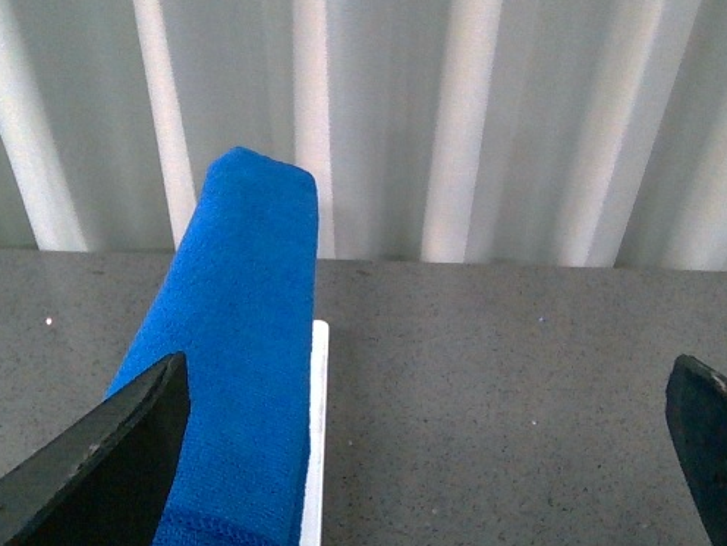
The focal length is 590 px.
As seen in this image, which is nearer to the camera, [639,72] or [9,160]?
[639,72]

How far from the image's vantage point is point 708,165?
2.075 feet

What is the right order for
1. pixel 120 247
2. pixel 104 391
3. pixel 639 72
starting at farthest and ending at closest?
1. pixel 120 247
2. pixel 639 72
3. pixel 104 391

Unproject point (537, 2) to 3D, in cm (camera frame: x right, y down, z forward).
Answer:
(16.1, -25.0, 52.9)

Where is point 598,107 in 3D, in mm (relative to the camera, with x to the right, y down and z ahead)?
(243, -170, 595)

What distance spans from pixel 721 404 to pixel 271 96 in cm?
57.2

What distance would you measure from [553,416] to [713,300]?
0.294 meters

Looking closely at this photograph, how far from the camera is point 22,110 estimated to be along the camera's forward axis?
565 millimetres

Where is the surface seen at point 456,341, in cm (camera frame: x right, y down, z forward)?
(8.9, 6.5, 56.1)

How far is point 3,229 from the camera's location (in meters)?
0.695

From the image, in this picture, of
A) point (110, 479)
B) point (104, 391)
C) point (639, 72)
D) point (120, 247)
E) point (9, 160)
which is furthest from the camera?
point (120, 247)

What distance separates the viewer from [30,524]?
6.4cm

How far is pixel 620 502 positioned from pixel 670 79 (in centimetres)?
40.4

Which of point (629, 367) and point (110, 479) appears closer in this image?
point (110, 479)

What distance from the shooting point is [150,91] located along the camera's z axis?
563mm

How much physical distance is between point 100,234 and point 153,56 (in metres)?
0.237

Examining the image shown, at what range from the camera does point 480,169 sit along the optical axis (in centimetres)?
61.0

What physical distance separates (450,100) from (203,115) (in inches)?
9.70

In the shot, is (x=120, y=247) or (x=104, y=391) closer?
(x=104, y=391)

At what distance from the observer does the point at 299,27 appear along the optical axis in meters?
0.535

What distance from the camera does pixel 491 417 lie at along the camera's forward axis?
482mm

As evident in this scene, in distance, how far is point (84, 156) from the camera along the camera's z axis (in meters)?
0.621

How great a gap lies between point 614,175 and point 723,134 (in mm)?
123
